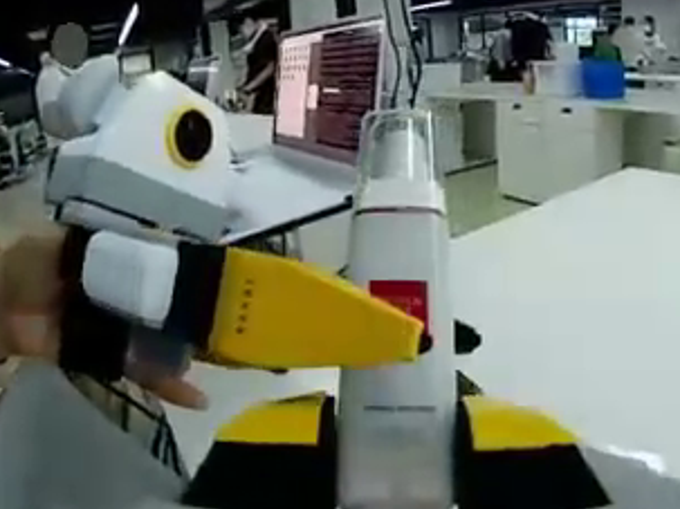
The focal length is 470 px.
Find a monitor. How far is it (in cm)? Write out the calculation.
Position in the image: (328, 66)
Endpoints: (322, 156), (332, 26)
Size in the image = √((332 − 322)² + (156 − 26)²) = 130 px
True size ≈ 21.0 cm
Depth = focal length × true size ÷ size in the image = 470 × 21.0 ÷ 130 = 75.9 cm
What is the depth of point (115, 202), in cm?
15.3
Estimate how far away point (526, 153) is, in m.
2.960
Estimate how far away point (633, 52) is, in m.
4.513
